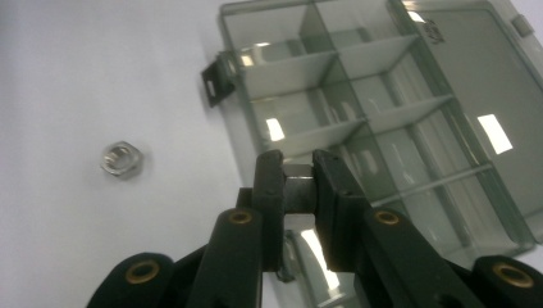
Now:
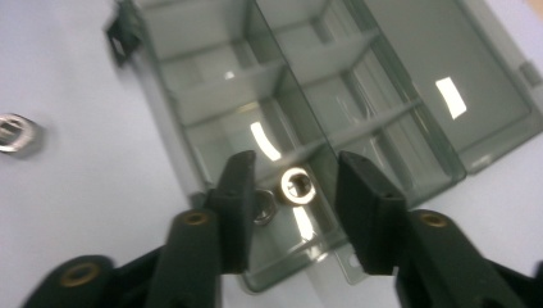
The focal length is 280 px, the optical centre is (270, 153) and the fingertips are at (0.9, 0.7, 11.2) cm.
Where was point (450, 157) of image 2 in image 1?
[515, 221]
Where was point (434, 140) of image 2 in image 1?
[501, 205]
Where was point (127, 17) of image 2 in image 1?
[226, 66]
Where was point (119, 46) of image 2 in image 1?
[212, 88]
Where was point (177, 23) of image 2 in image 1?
[267, 74]
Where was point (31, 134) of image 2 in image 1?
[134, 159]
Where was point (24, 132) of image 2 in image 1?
[128, 157]
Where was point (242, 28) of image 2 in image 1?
[319, 78]
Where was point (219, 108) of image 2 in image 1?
[296, 151]
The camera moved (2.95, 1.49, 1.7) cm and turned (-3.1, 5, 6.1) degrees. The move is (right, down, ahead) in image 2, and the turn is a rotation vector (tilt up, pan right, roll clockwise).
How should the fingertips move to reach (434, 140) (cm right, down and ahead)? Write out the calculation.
In image 1: (501, 205)
Lens distortion: small
Without the rotation = (501, 205) rotated by (3.1, -5, -6.1) degrees = (464, 165)
Shift in x = 464 - 434 = 30 px
Pixels from centre = 464 - 270 = 194 px
Depth = (focal length · move right - pixels from centre · move ahead) / shift = (280 · 2.95 - 194 · 1.7) / 30 = (826 - 329.8) / 30 = 496.2 / 30 = 16.5 cm
Right of the camera = (x - centre x) · depth / focal length = (434 - 270) · 16.5 / 280 = 9.7 cm
Down from the camera = (y - centre y) · depth / focal length = (140 - 153) · 16.5 / 280 = -0.8 cm
Offset = (right, down, depth) - fingertips = (9.7, -0.8, 16.5) - (0.9, 0.7, 11.2) = (8.8, -1.5, 5.3) cm
Between the fingers? no
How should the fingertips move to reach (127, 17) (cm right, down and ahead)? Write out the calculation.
In image 1: (226, 66)
Lens distortion: small
Without the rotation = (226, 66) rotated by (3.1, -5, -6.1) degrees = (189, 54)
Shift in x = 189 - 127 = 62 px
Pixels from centre = 189 - 270 = -81 px
Depth = (focal length · move right - pixels from centre · move ahead) / shift = (280 · 2.95 - (-81) · 1.7) / 62 = (826 - (-137.7)) / 62 = 963.7 / 62 = 15.5 cm
Right of the camera = (x - centre x) · depth / focal length = (127 - 270) · 15.5 / 280 = -7.9 cm
Down from the camera = (y - centre y) · depth / focal length = (17 - 153) · 15.5 / 280 = -7.5 cm
Offset = (right, down, depth) - fingertips = (-7.9, -7.5, 15.5) - (0.9, 0.7, 11.2) = (-8.8, -8.2, 4.3) cm
Between the fingers? no
